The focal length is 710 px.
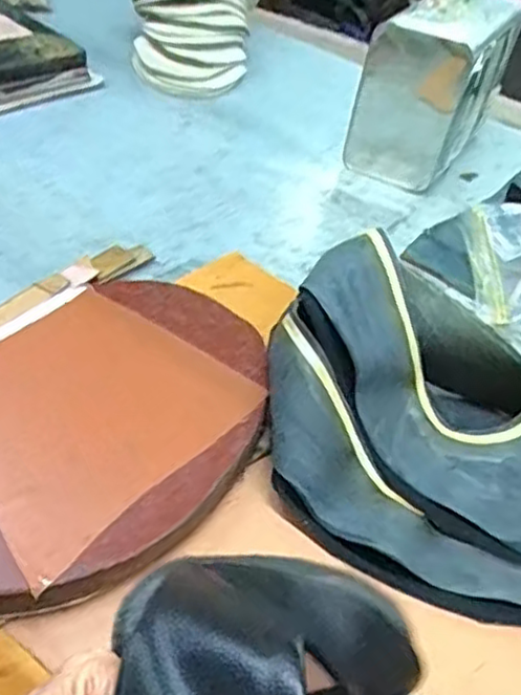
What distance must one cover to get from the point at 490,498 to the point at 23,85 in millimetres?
716

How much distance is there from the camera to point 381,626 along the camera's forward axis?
355 mm

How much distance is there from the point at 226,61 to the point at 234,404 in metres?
0.685

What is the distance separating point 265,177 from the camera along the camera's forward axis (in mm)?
826

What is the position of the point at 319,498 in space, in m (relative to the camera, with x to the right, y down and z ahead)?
(0.036, 0.096, 0.447)

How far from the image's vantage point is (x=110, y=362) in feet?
1.625

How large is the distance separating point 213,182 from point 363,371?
366 mm

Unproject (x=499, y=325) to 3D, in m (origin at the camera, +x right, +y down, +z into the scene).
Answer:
(0.214, -0.018, 0.671)

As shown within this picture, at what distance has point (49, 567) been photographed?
0.363m

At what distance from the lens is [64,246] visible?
0.653 m

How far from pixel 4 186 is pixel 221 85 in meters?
0.392

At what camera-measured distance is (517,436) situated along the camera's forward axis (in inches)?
19.80

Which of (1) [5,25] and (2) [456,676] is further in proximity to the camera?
(1) [5,25]

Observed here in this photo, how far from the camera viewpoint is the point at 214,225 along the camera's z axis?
2.370ft

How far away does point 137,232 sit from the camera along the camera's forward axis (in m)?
0.685

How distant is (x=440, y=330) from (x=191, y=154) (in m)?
0.423

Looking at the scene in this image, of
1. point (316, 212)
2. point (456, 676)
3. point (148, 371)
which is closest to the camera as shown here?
point (456, 676)

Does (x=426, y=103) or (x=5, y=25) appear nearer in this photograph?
(x=426, y=103)

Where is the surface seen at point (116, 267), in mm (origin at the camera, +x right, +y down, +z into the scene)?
(-127, -69, 627)

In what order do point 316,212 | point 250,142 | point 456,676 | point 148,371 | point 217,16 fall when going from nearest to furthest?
1. point 456,676
2. point 148,371
3. point 316,212
4. point 250,142
5. point 217,16

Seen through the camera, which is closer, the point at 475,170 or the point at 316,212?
the point at 316,212

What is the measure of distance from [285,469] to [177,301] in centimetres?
19.1

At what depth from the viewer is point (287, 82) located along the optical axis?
1010 mm
